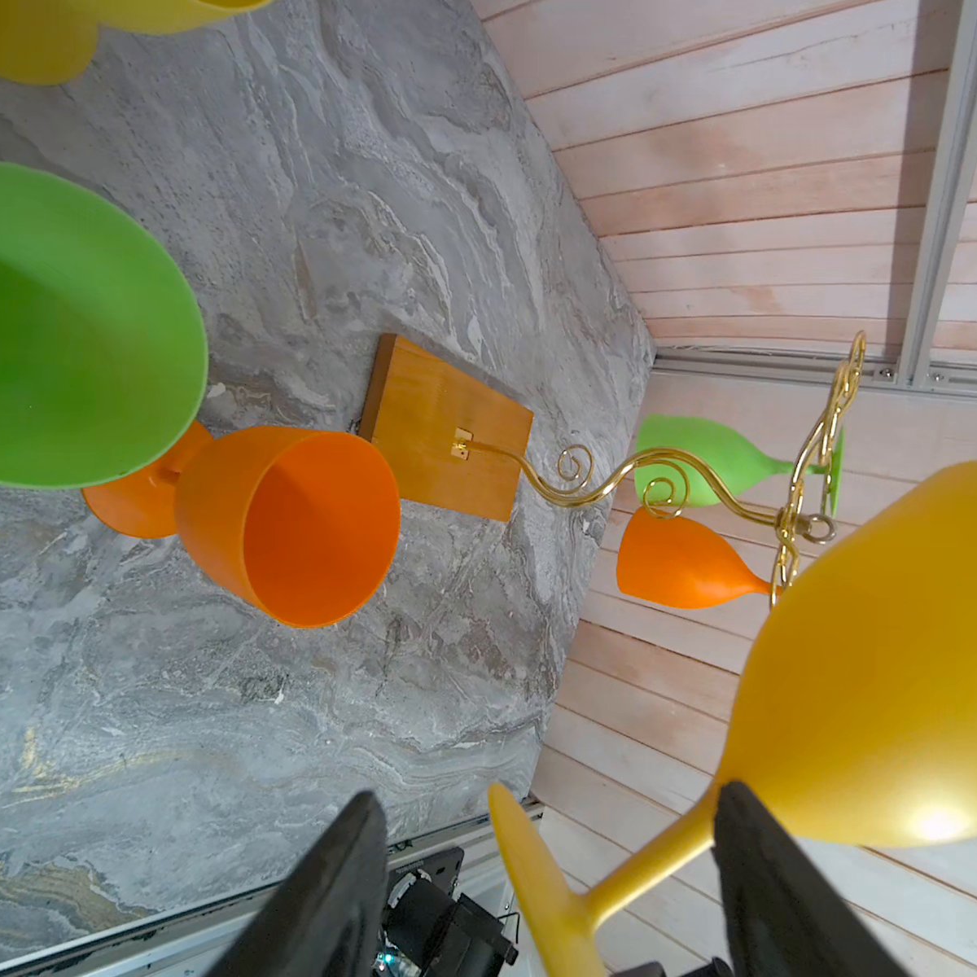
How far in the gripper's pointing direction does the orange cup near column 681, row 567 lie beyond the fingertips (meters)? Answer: 0.336
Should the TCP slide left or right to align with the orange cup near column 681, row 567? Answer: right
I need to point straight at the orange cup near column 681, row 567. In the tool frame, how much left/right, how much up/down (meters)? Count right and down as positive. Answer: (0.119, 0.170)
